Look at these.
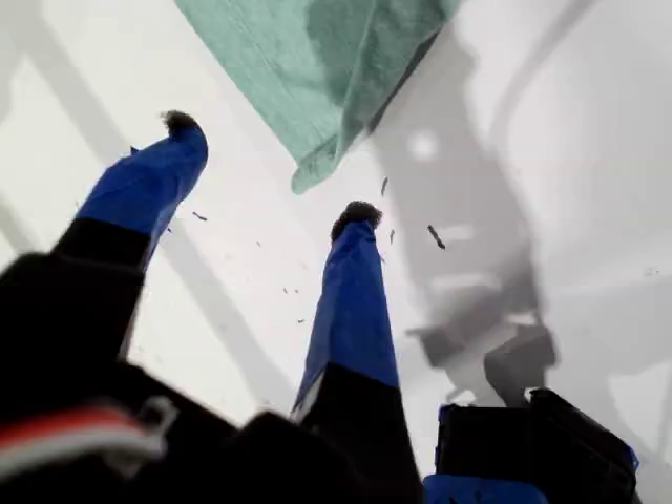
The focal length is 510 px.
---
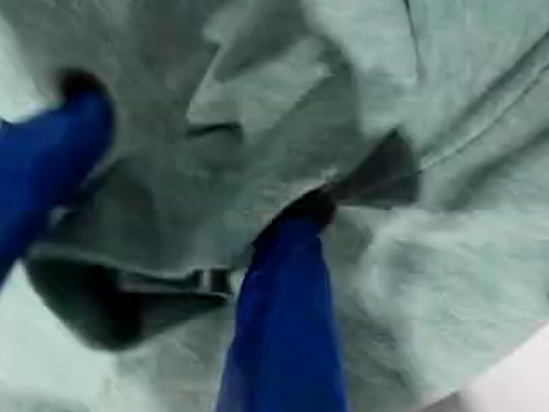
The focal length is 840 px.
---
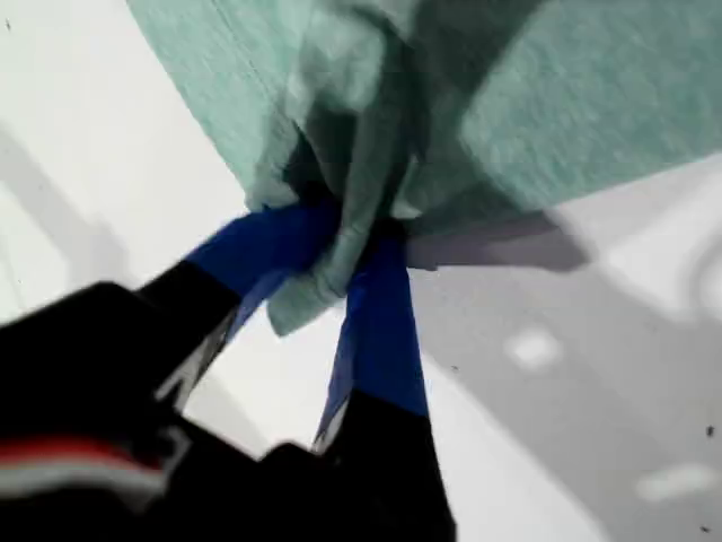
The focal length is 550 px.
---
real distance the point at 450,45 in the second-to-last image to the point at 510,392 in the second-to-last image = 10.0 cm
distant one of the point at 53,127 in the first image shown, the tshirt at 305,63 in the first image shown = The point at 53,127 in the first image shown
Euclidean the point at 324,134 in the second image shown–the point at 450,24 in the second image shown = 2.7 cm
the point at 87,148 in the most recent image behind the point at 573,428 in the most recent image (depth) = 4.8 cm
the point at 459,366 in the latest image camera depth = 14.8 cm
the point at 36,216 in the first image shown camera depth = 39.4 cm
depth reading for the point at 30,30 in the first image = 31.6 cm
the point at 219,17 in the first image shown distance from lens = 26.8 cm
